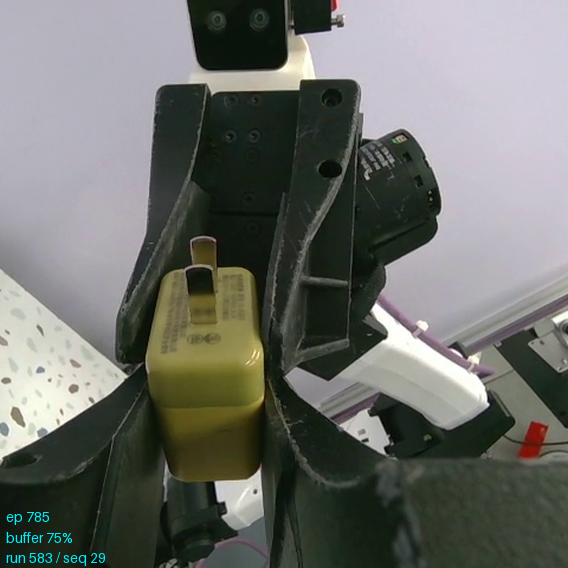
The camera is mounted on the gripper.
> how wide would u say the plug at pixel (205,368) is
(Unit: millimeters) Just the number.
26
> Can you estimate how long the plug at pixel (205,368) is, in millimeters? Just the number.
64
